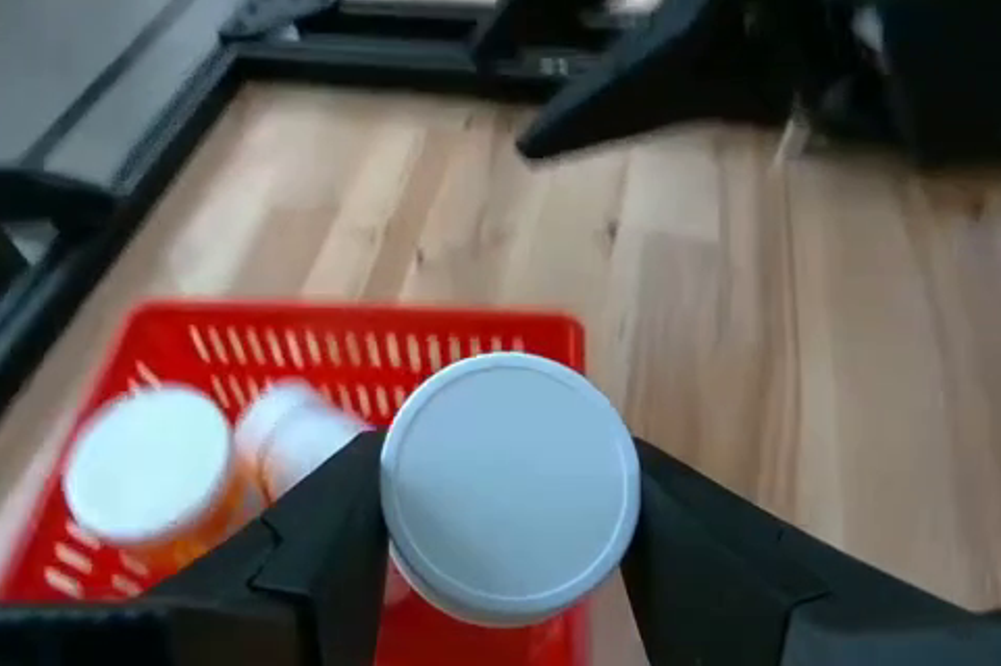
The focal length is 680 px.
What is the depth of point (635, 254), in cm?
30.3
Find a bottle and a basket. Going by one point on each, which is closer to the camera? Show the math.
Bottle: pixel (510, 485), depth ≈ 9.4 cm
Basket: pixel (494, 652), depth ≈ 20.4 cm
Comparison: 9.4 < 20.4
Closer: bottle
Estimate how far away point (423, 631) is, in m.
0.209
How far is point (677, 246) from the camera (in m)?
0.304
